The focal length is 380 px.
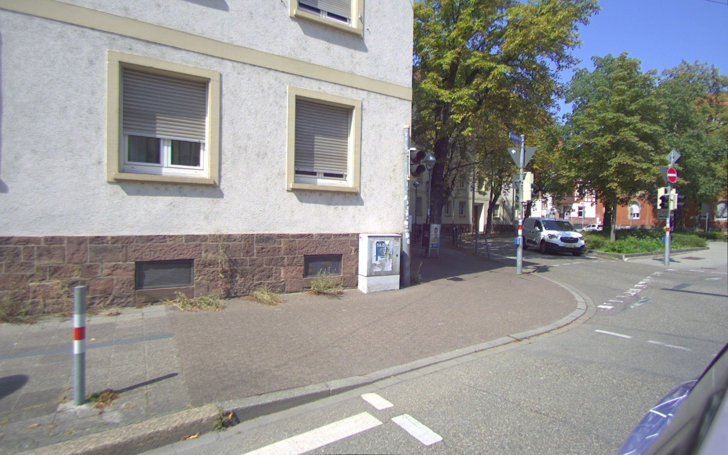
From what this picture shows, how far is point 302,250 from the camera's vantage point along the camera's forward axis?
689 cm

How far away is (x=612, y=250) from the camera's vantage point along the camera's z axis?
58.3 feet

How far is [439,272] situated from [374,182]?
356cm

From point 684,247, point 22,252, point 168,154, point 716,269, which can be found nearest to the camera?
point 22,252

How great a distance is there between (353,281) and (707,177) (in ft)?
100

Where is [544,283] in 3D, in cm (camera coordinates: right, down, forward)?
(474, 149, 962)

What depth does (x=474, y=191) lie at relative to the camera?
43.9m

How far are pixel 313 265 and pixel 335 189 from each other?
1.48m

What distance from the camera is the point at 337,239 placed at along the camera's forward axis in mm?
7235

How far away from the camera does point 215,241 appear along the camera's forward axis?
20.0 feet

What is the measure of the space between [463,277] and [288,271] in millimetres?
4642

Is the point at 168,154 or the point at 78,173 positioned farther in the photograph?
the point at 168,154

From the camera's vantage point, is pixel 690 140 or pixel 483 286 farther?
pixel 690 140

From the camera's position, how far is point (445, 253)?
15232 mm

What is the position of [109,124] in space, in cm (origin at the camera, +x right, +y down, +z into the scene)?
(-356, -136, 536)

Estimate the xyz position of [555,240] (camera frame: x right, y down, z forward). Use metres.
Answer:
(9.34, 0.80, 17.89)

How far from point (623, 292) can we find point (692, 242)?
18.1m

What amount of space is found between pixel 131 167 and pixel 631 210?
64624 mm

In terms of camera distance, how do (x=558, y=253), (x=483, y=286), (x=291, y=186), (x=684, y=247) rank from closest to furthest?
1. (x=291, y=186)
2. (x=483, y=286)
3. (x=558, y=253)
4. (x=684, y=247)

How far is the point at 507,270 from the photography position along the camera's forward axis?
1168cm

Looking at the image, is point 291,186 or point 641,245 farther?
point 641,245

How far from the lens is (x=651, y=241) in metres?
18.6

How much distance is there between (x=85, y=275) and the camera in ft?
17.2
